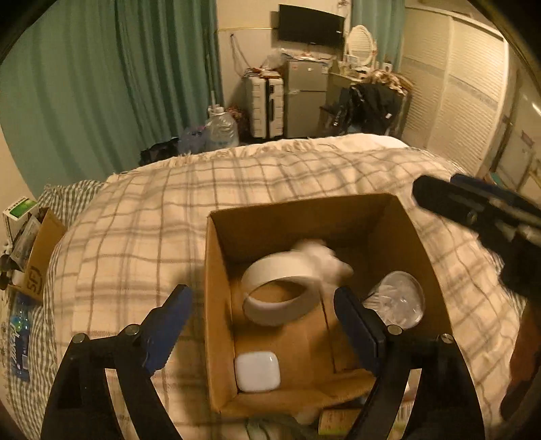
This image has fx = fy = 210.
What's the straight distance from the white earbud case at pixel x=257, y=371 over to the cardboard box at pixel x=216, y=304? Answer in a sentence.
The white earbud case at pixel x=257, y=371 and the cardboard box at pixel x=216, y=304 sit about 8.7 cm from each other.
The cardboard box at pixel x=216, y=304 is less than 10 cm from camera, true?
no
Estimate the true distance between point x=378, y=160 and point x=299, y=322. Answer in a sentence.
Taking depth into account, point x=378, y=160 and point x=299, y=322 are 35.9 cm apart.
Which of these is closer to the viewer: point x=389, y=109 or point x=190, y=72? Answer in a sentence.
Of point x=389, y=109 and point x=190, y=72, the lower depth value goes to point x=389, y=109.
